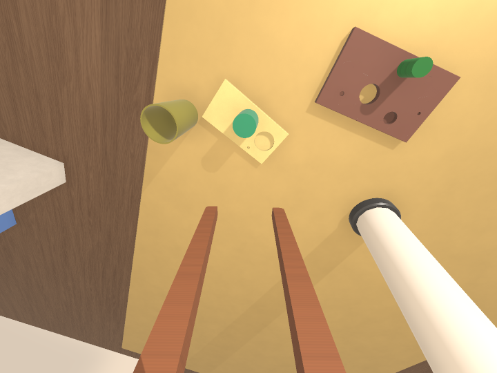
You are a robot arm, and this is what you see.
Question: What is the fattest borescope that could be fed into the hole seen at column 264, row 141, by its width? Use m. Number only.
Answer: 0.036

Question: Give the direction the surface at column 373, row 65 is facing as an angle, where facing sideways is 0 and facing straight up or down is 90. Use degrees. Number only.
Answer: 90

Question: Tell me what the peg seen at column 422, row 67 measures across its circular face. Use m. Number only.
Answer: 0.022

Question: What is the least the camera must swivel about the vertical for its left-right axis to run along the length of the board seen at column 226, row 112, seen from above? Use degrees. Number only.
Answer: 38

